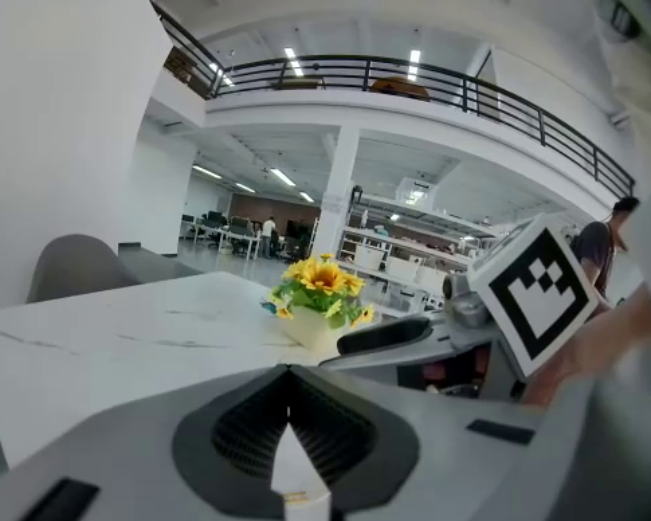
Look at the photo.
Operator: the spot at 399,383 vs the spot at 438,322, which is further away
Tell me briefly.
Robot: Looks like the spot at 438,322.
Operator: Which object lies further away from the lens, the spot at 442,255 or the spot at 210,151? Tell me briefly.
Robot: I'd go with the spot at 210,151.
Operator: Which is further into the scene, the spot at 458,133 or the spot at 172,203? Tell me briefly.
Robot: The spot at 172,203, it's more distant.
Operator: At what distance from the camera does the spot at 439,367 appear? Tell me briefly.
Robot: Roughly 0.1 meters from the viewpoint.
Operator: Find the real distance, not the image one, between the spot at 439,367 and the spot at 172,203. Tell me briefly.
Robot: I'd say 4.9 meters.
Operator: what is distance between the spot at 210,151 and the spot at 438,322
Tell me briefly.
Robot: That's roughly 5.4 meters.
